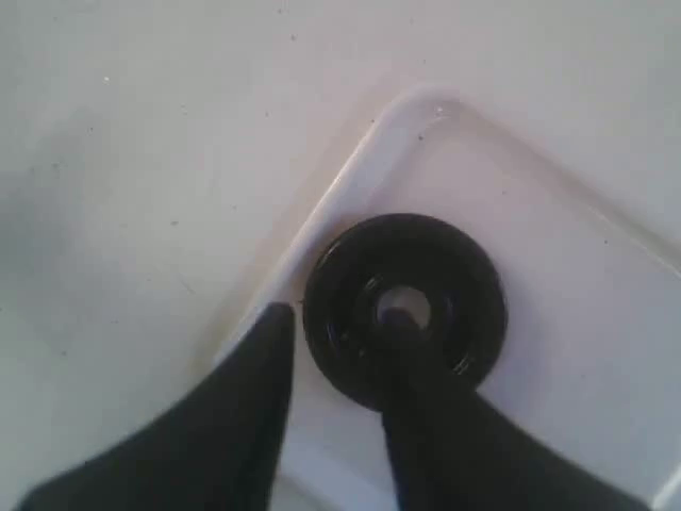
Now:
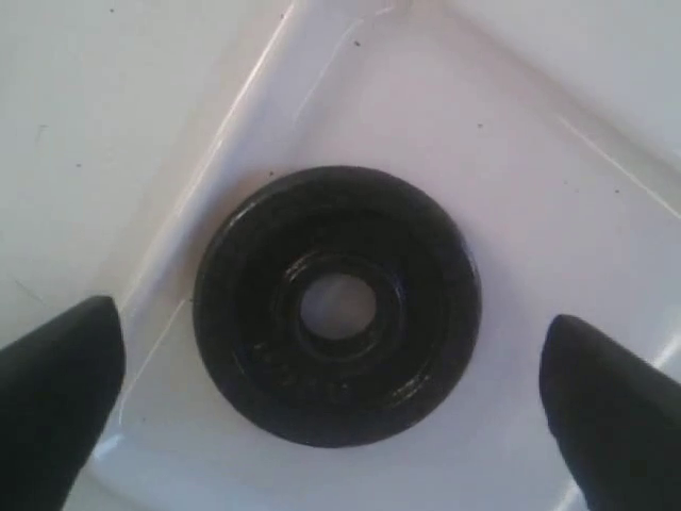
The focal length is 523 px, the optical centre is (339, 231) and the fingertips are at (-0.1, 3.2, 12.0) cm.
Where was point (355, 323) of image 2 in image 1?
[416, 322]
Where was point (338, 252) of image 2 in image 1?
[405, 271]
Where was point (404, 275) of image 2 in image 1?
[452, 292]
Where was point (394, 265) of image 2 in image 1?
[445, 284]
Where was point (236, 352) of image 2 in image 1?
[332, 337]
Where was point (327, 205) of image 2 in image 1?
[399, 238]
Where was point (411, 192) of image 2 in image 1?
[458, 234]
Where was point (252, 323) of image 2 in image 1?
[344, 316]
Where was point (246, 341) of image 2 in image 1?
[337, 331]
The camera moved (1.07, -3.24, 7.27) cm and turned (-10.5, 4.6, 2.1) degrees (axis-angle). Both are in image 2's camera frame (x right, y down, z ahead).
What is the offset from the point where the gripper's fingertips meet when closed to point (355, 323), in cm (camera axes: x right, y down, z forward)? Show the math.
Same point in image 1: (416, 322)
Lens distortion: small
With the camera's turn undone = (416, 322) rotated by (10.5, -4.6, -2.1) degrees = (374, 223)
Disparity in y = 223 - 323 = -100 px
Pixels from centre = 223 - 231 = -8 px
Depth = (focal length × move down - pixels from centre × move ahead) / disparity = (523 × (-3.24) - (-8) × 7.27) / (-100) = (-1694.52 - (-58.16)) / (-100) = -1636.36 / (-100) = 16.4 cm
Right of the camera = (x - centre x) × depth / focal length = (355 - 339) × 16.4 / 523 = 0.5 cm
Down from the camera = (y - centre y) × depth / focal length = (323 - 231) × 16.4 / 523 = 2.9 cm
From the fingertips = (right, down, depth) - fingertips = (0.5, 2.9, 16.4) - (-0.1, 3.2, 12.0) = (0.6, -0.3, 4.4) cm
Between the fingers? no
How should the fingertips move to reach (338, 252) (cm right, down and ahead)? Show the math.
Same point in image 1: (405, 271)
Lens distortion: small
With the camera's turn undone = (405, 271) rotated by (10.5, -4.6, -2.1) degrees = (362, 173)
Disparity in y = 173 - 252 = -79 px
Pixels from centre = 173 - 231 = -58 px
Depth = (focal length × move down - pixels from centre × move ahead) / disparity = (523 × (-3.24) - (-58) × 7.27) / (-79) = (-1694.52 - (-421.66)) / (-79) = -1272.86 / (-79) = 16.1 cm
Right of the camera = (x - centre x) × depth / focal length = (338 - 339) × 16.1 / 523 = 0.0 cm
Down from the camera = (y - centre y) × depth / focal length = (252 - 231) × 16.1 / 523 = 0.6 cm
From the fingertips = (right, down, depth) - fingertips = (0.0, 0.6, 16.1) - (-0.1, 3.2, 12.0) = (0.1, -2.6, 4.1) cm
Between the fingers? no
